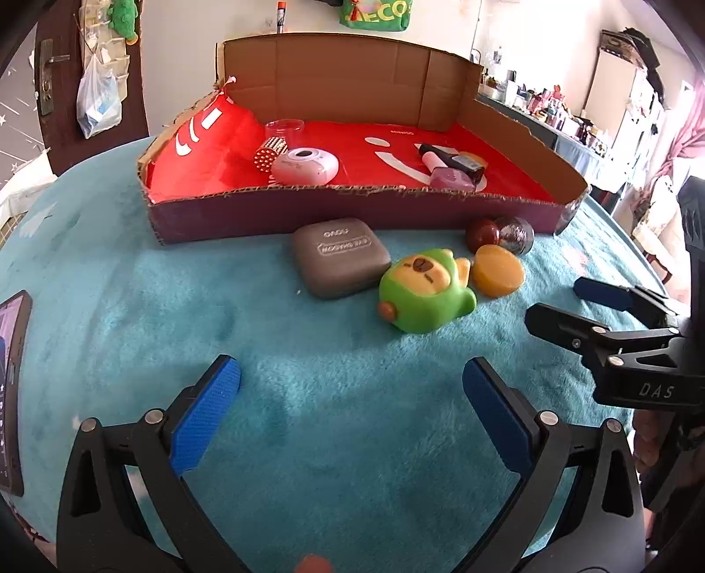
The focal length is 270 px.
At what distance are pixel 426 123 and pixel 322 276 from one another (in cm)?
35.8

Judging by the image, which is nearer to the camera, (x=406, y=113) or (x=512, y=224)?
(x=512, y=224)

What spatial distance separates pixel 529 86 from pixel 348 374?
207.9cm

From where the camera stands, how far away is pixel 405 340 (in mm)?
131

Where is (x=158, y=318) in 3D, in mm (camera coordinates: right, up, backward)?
(-104, -20, -120)

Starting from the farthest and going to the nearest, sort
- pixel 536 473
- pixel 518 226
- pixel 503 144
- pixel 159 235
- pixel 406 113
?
1. pixel 406 113
2. pixel 503 144
3. pixel 518 226
4. pixel 159 235
5. pixel 536 473

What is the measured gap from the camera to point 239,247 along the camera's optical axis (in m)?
0.161

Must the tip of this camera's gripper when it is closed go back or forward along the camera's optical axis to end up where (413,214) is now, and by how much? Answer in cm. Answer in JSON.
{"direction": "forward", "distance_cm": 4.2}

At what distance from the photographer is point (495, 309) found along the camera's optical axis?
15.1 cm

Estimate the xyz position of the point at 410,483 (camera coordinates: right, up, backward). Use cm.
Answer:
(2.4, -8.1, -8.4)

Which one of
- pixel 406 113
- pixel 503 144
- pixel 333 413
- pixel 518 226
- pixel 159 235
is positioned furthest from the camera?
pixel 406 113

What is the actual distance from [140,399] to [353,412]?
10.0 centimetres

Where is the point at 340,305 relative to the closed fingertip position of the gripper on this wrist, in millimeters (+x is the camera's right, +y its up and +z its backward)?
(-5, 22, -10)

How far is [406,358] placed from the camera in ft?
0.407

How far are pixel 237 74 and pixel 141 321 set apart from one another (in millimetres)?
332

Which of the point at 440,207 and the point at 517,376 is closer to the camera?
the point at 517,376

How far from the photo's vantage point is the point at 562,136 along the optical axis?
2.730 feet

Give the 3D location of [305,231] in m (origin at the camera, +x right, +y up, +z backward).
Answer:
(-0.025, 0.028, -0.151)

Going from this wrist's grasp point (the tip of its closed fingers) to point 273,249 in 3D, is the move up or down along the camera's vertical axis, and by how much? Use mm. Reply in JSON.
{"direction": "up", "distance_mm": 55}

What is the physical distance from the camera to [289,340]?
0.406 ft

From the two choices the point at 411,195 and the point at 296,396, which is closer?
the point at 296,396

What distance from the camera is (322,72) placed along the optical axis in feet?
0.935

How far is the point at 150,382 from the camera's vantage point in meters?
0.097

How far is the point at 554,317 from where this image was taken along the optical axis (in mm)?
110

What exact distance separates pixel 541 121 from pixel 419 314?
5.890 feet

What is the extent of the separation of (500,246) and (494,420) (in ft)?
0.457

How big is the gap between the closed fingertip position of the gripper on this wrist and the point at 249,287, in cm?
6.4
